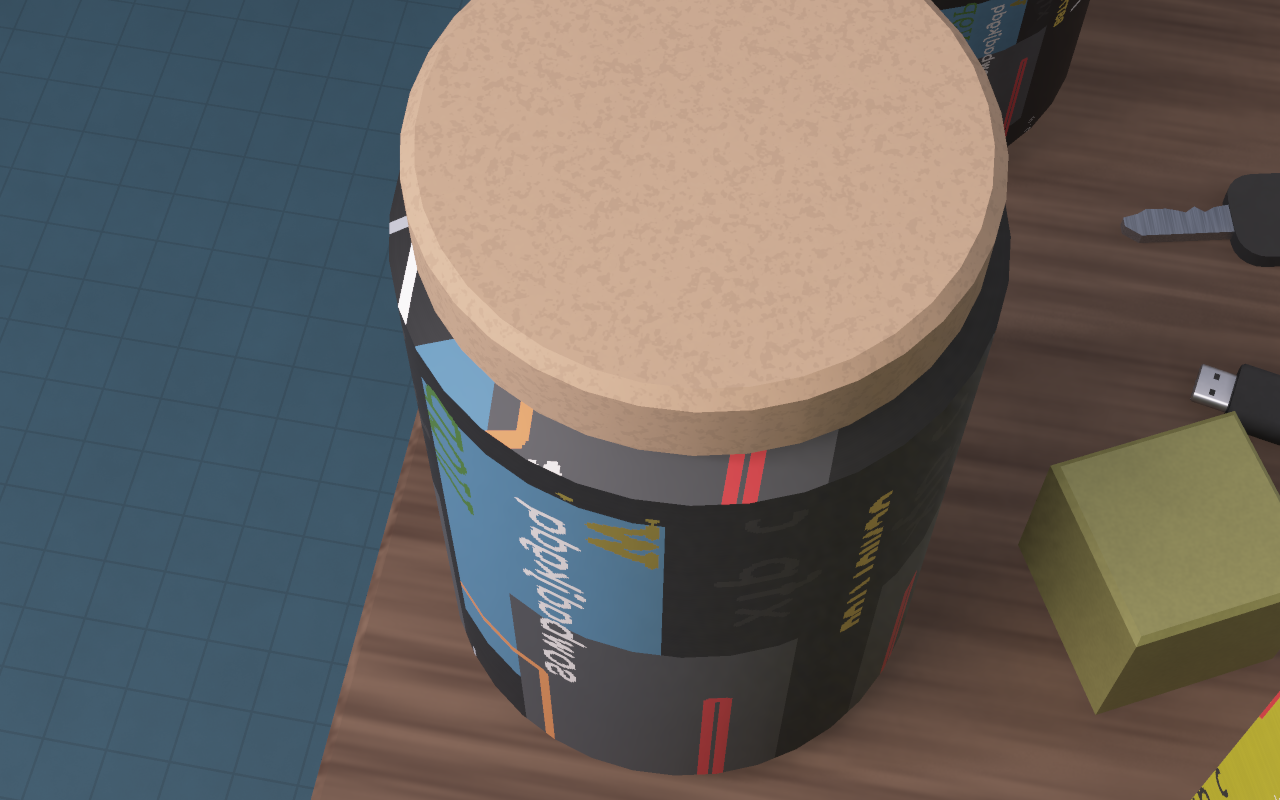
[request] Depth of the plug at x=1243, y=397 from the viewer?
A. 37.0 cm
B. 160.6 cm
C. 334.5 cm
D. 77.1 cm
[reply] A.
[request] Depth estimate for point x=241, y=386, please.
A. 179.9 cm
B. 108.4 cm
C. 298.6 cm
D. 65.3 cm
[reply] B.
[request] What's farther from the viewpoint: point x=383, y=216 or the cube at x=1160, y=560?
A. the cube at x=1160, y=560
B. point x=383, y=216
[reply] B.
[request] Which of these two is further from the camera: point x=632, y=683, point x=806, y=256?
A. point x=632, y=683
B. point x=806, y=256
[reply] A.
